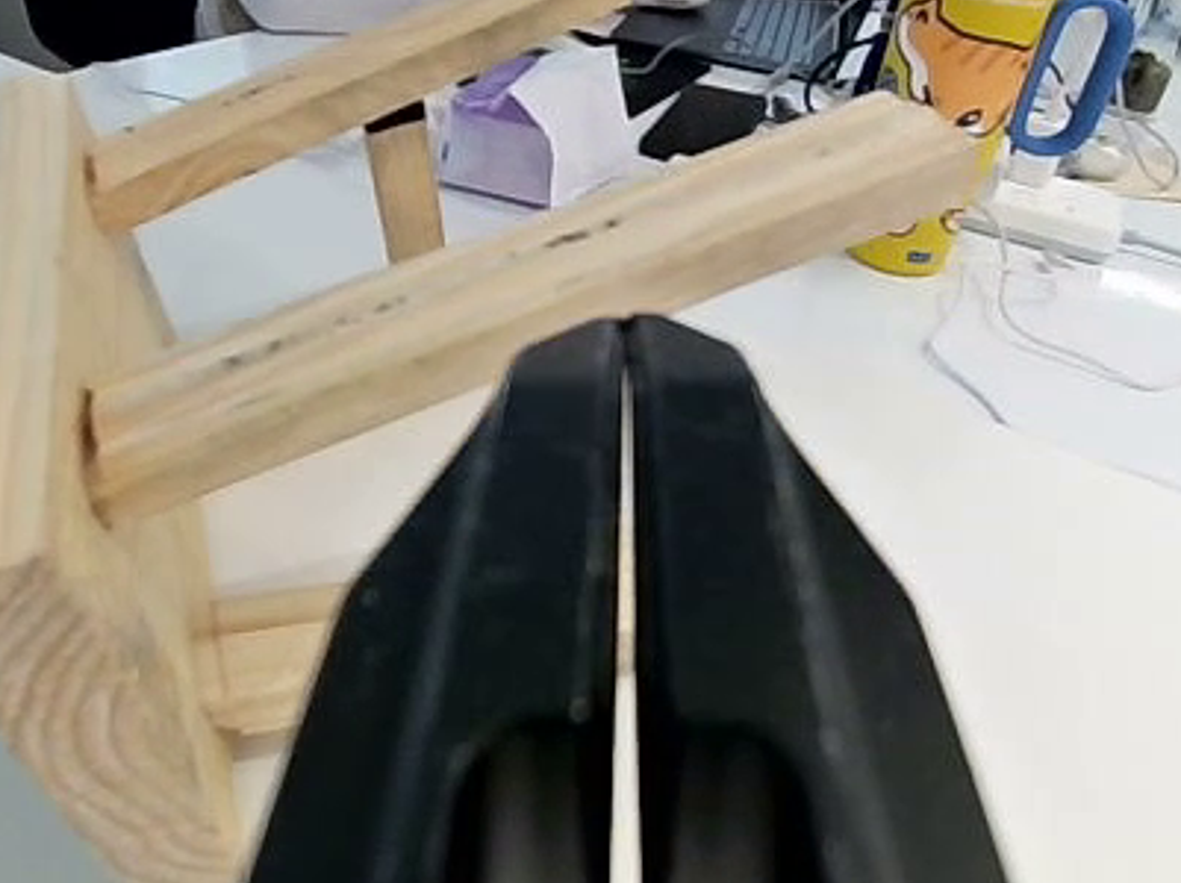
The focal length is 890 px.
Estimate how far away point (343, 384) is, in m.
0.167
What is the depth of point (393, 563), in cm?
6.6
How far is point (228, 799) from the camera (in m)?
0.221
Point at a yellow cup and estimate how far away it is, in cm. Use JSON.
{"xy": [982, 19], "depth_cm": 48.2}
